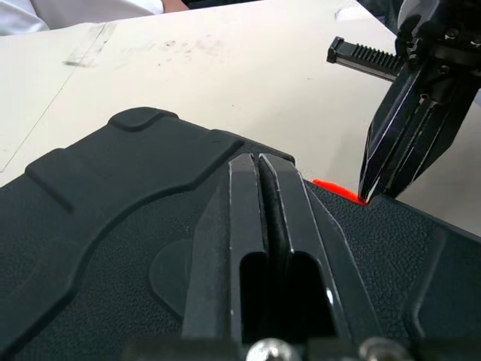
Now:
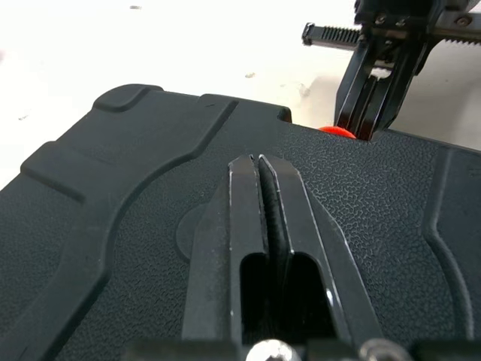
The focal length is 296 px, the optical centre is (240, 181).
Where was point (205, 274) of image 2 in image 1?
on the gripper
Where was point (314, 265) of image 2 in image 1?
on the gripper
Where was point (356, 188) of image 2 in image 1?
hidden
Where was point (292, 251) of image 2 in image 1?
on the gripper
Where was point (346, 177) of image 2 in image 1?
hidden
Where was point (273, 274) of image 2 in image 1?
on the gripper
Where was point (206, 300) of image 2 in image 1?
on the gripper
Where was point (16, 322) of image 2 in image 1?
out of view
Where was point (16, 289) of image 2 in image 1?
out of view
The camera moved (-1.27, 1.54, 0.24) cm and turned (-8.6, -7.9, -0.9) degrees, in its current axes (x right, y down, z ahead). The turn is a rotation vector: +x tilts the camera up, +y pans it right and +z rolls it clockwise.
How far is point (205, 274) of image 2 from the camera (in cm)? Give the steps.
Match in image 1: it moves with the camera, so can't triangulate
Depth ≈ 5.6 cm
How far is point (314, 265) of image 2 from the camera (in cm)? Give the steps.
Match in image 1: it moves with the camera, so can't triangulate
Depth ≈ 5.7 cm
